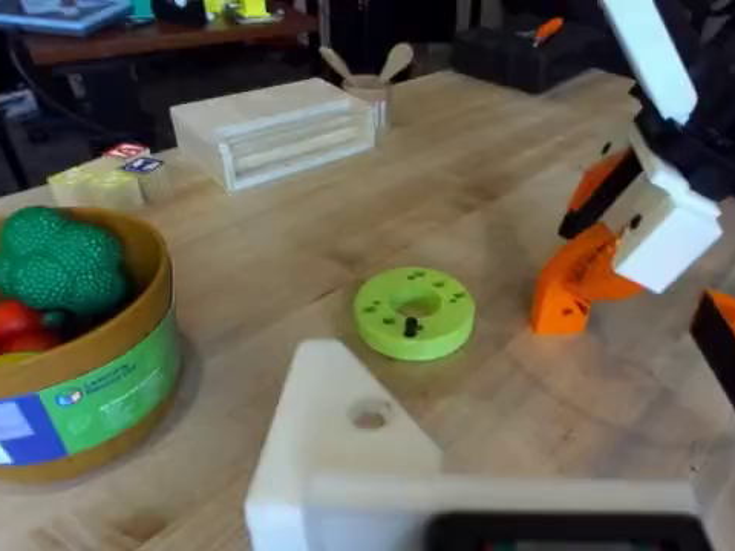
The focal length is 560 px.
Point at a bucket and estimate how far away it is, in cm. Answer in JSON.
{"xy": [57, 410], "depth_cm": 26.3}
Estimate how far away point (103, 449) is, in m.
0.298
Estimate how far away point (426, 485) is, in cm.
12.9
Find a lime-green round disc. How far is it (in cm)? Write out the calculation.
Location: (415, 305)
Endpoints: (354, 313), (473, 313)
Apparent size = 473 - 354 = 119 px
Actual size ≈ 8.6 cm
Distance from the camera = focal length × actual size / apparent size = 560 × 8.6 / 119 = 40.5 cm
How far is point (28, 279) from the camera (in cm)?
29.9
